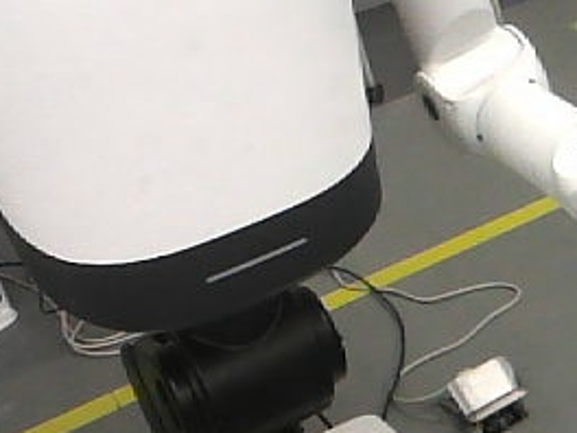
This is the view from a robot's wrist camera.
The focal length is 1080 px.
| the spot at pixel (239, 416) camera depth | 33.4 inches |
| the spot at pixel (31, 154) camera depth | 26.6 inches |
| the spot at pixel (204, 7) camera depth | 25.7 inches |
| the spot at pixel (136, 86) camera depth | 25.8 inches |
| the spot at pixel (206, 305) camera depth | 28.6 inches |
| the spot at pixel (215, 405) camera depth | 33.0 inches |
